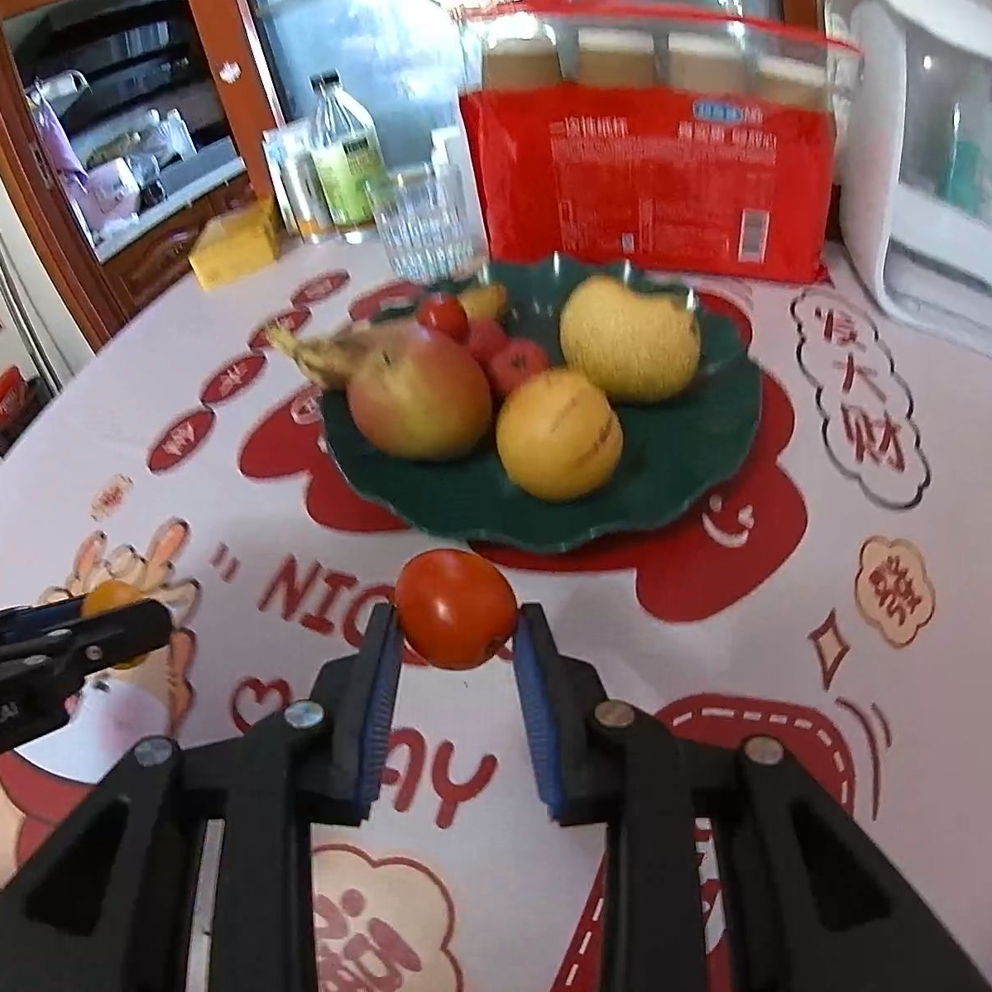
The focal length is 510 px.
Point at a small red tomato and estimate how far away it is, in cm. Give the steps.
Pixel: (456, 605)
Opposite edges: (412, 646), (493, 565)
Size in the image = sqrt((493 - 412)**2 + (646 - 565)**2) = 115 px
Physical size ~ 2.6 cm
Depth = focal length * physical size / size in the image = 510 * 2.6 / 115 = 11.5 cm
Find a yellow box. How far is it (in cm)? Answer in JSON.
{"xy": [236, 242], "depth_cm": 48.9}
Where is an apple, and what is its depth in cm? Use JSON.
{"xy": [419, 396], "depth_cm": 21.4}
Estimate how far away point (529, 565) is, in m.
0.211
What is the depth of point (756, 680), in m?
0.157
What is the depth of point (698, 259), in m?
0.328
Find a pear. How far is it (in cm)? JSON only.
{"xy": [635, 343], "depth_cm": 21.5}
